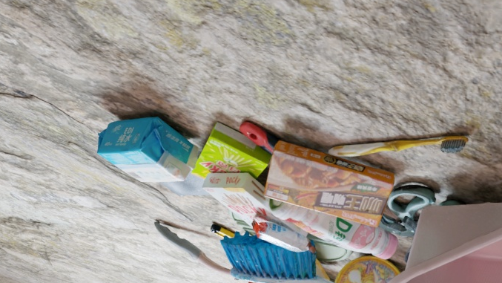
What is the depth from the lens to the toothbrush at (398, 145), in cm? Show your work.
Edges: (329, 149), (465, 144)
True size parallel to the image plane ≈ 15.5 cm
Size in the image = √((465 − 329)² + (149 − 144)²) = 136 px
Focal length ≈ 680 px
Depth = focal length × true size ÷ size in the image = 680 × 15.5 ÷ 136 = 77.5 cm
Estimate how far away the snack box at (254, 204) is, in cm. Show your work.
Edges: (224, 172), (303, 235)
True size parallel to the image plane ≈ 14.7 cm
Size in the image = √((303 − 224)² + (235 − 172)²) = 101 px
Depth = focal length × true size ÷ size in the image = 680 × 14.7 ÷ 101 = 99.0 cm
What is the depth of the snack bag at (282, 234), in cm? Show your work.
Edges: (252, 225), (312, 247)
True size parallel to the image plane ≈ 9.2 cm
Size in the image = √((312 − 252)² + (247 − 225)²) = 64 px
Depth = focal length × true size ÷ size in the image = 680 × 9.2 ÷ 64 = 97.7 cm
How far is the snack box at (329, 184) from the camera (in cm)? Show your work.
Edges: (269, 166), (387, 200)
True size parallel to the image plane ≈ 15.5 cm
Size in the image = √((387 − 269)² + (200 − 166)²) = 123 px
Depth = focal length × true size ÷ size in the image = 680 × 15.5 ÷ 123 = 85.7 cm
